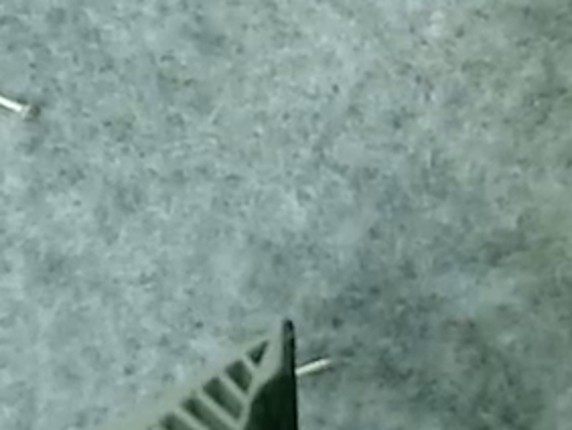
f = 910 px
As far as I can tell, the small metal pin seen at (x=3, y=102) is 12.8 centimetres from the camera.
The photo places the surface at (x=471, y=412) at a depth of 12.7 centimetres.
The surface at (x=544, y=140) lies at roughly 12.4 centimetres from the camera.
